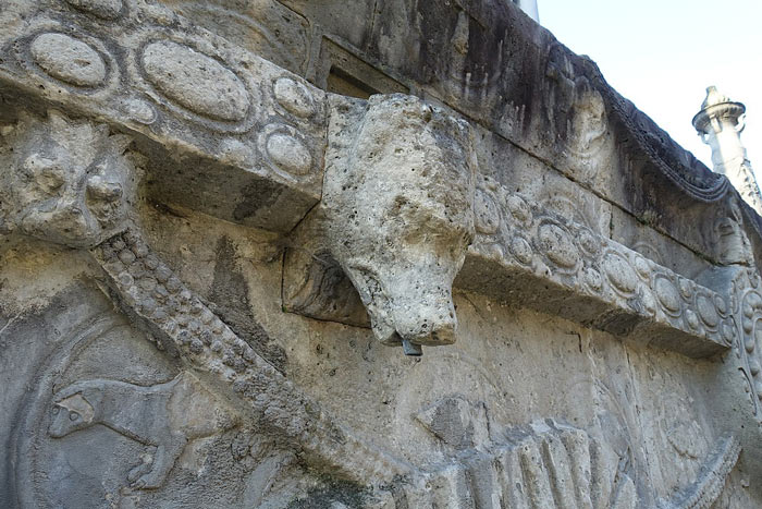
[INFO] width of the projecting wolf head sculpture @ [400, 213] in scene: 0.2 meters
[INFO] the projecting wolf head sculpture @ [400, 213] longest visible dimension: 0.4 meters
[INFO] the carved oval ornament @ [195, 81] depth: 1.3 meters
